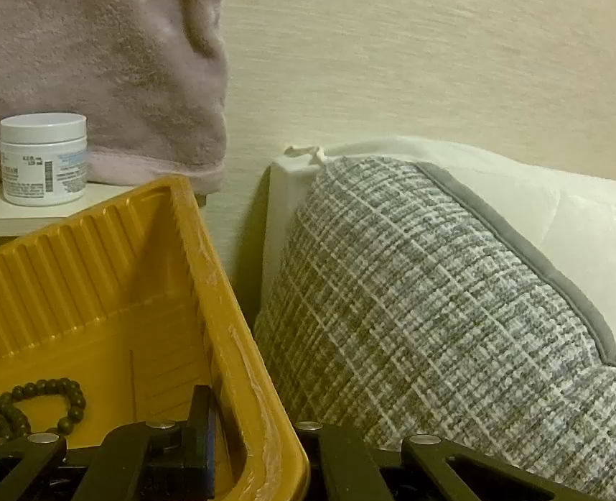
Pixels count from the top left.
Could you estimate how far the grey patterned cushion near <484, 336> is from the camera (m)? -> approximately 0.224 m
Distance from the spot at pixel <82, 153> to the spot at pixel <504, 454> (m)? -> approximately 0.310 m
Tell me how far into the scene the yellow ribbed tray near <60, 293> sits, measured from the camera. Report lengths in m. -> approximately 0.307 m
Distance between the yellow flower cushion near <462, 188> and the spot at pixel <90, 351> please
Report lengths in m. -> I can't find the yellow flower cushion in this picture.
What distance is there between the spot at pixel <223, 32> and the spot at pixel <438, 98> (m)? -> approximately 0.223 m
